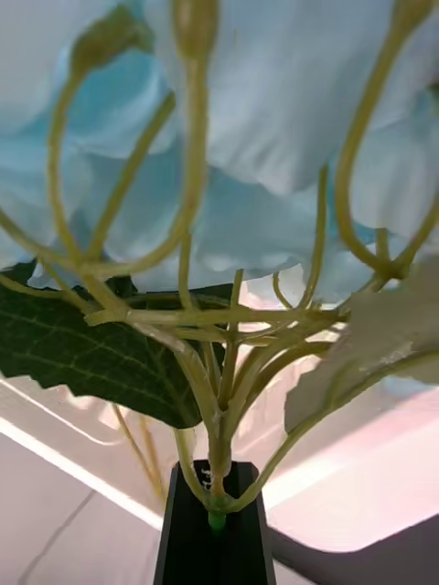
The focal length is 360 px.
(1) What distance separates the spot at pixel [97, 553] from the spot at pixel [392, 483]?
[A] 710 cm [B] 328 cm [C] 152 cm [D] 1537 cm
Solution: C
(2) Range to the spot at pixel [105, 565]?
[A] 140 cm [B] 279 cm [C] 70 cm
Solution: A
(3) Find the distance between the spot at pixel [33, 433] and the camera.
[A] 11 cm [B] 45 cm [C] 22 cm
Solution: C
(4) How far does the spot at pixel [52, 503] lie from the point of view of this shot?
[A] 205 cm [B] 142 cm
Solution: B
